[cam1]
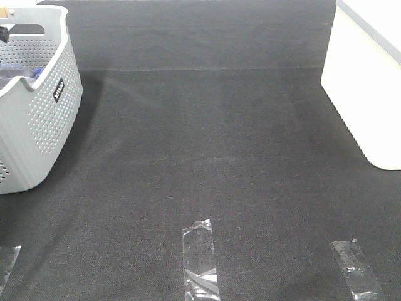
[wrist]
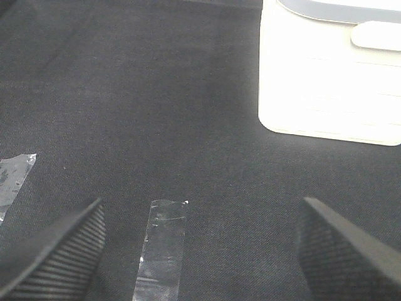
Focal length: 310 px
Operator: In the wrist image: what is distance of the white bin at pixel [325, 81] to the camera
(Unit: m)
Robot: 0.363 m.
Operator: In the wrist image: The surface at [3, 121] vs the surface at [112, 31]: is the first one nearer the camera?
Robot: Yep.
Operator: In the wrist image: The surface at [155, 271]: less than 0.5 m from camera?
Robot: Yep.
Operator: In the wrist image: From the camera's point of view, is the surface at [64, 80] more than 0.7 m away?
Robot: Nope.
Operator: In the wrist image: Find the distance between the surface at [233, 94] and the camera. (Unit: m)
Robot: 0.506 m.
